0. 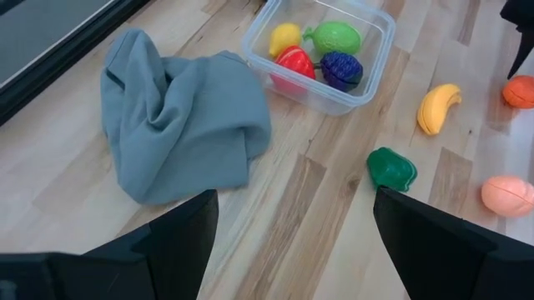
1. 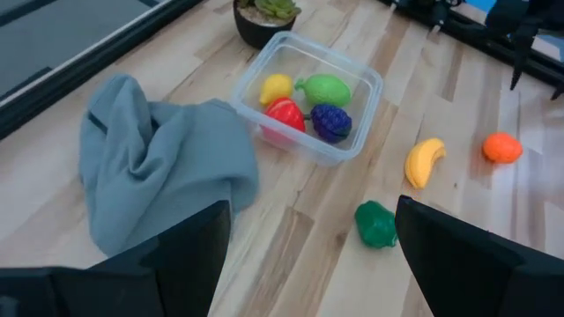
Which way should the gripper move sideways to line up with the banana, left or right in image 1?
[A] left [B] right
B
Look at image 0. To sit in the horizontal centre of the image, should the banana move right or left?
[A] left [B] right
A
